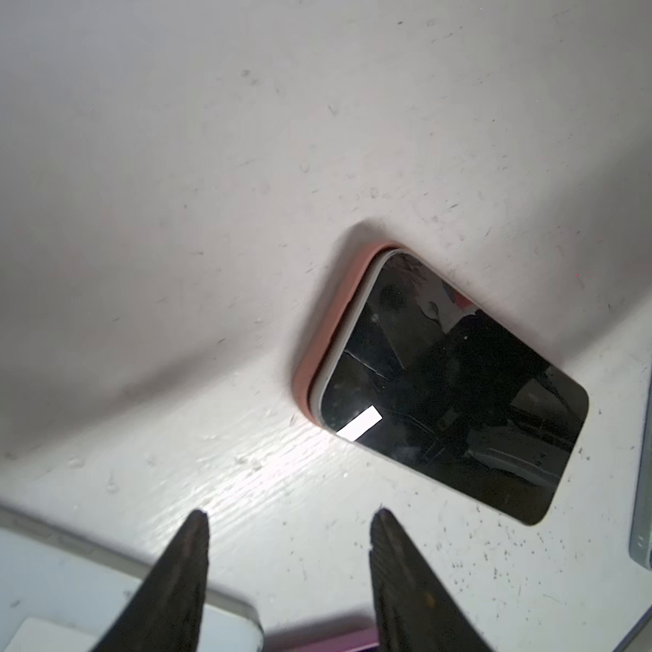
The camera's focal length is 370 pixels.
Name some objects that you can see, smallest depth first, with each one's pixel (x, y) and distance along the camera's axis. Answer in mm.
1. pink phone case: [302, 380]; 144 mm
2. black smartphone: [412, 372]; 149 mm

